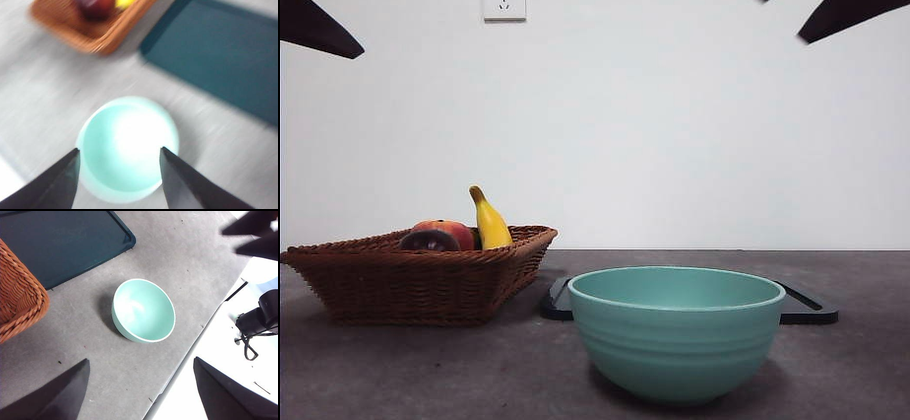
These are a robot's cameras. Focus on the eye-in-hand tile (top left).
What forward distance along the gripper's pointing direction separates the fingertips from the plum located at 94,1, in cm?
Around 32.6cm
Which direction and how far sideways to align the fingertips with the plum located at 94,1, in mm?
Left: 40mm
